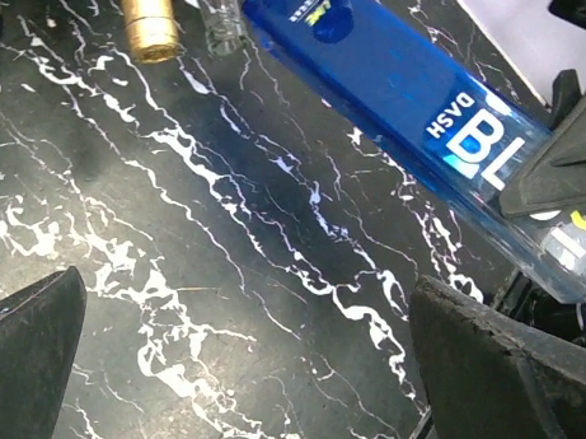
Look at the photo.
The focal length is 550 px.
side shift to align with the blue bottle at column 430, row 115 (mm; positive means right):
106
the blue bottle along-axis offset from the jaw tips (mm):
165
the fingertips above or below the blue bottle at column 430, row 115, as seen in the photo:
below
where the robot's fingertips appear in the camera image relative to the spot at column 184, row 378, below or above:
above
